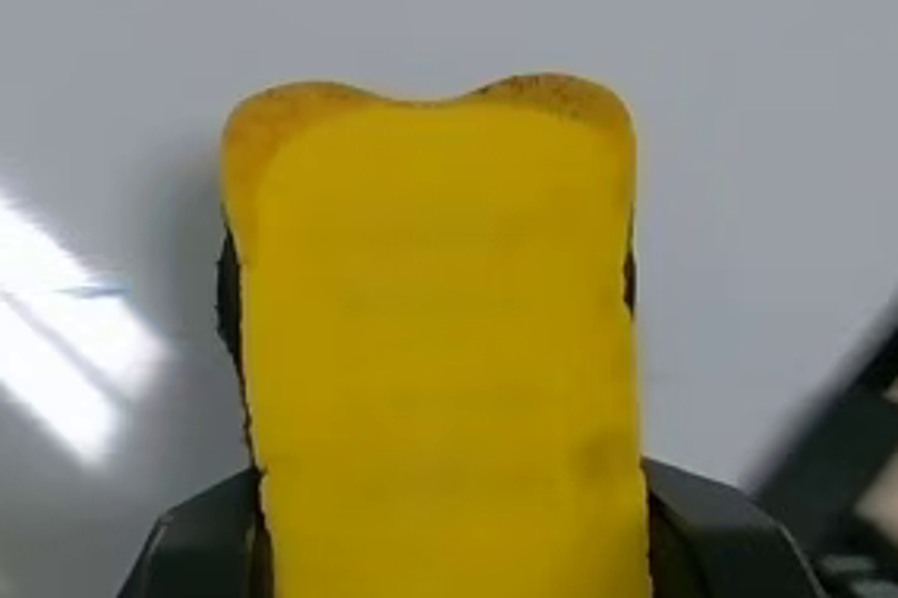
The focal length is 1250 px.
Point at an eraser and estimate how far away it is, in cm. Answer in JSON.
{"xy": [458, 596], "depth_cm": 8.1}
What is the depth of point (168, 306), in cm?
11.3
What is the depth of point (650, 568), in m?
0.08
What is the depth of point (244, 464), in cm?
11.1
